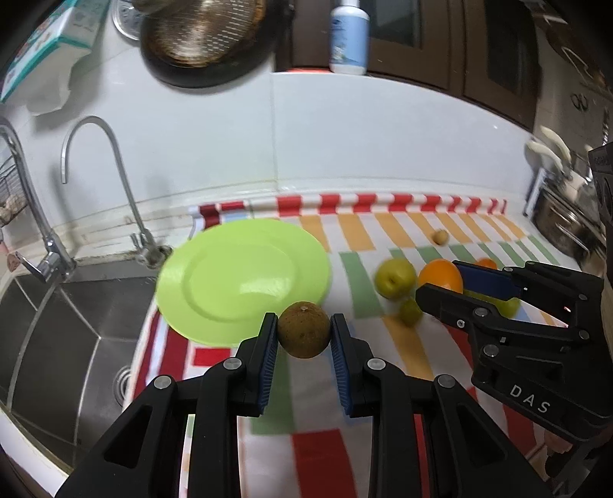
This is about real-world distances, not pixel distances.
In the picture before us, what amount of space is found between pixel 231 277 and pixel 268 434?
0.642 ft

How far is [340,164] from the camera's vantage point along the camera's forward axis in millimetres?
387

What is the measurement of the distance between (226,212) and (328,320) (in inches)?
13.17

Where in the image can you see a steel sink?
(58,337)

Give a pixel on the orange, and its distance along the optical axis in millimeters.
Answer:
(441,275), 136 millimeters

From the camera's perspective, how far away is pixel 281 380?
195 mm

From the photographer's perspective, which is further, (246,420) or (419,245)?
(419,245)

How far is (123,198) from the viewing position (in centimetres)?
35.5

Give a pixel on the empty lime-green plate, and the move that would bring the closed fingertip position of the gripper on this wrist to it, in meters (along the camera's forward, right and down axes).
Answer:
(230, 272), offset (0.169, -0.097, -0.019)

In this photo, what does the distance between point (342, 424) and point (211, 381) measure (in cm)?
15.1

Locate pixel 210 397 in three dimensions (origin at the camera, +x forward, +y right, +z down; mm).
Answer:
(60, -29, 43)

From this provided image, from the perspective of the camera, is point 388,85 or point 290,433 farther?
point 388,85

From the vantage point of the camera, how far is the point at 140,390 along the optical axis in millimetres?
170

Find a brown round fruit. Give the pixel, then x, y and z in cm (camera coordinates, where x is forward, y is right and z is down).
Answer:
[304, 330], at (10.6, 0.0, 3.3)

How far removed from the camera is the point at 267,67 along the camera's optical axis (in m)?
0.262

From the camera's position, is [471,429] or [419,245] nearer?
[471,429]

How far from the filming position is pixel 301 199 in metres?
0.390

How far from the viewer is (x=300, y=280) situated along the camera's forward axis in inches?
11.13

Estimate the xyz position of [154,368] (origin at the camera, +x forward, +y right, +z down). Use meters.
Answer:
(0.192, -0.158, 0.114)

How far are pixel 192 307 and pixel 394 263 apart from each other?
0.237 m

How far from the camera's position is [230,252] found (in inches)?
12.87
